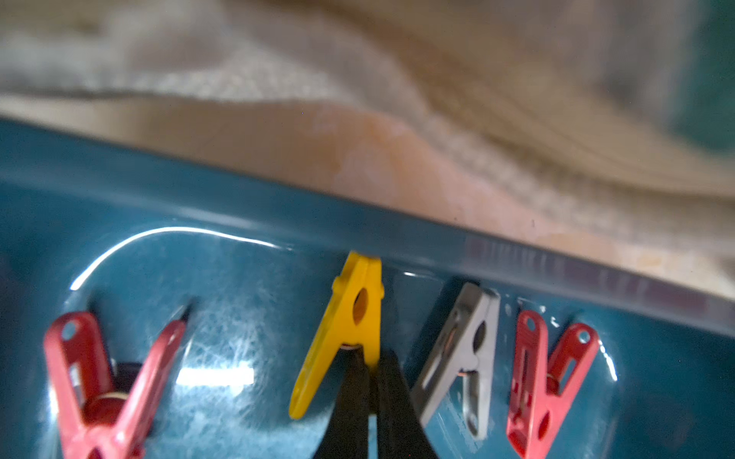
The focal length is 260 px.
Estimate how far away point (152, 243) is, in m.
0.08
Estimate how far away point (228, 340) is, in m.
0.09
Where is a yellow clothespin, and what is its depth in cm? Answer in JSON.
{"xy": [350, 329], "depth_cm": 8.2}
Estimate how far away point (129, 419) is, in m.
0.08
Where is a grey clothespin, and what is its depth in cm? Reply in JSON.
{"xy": [465, 357], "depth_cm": 9.5}
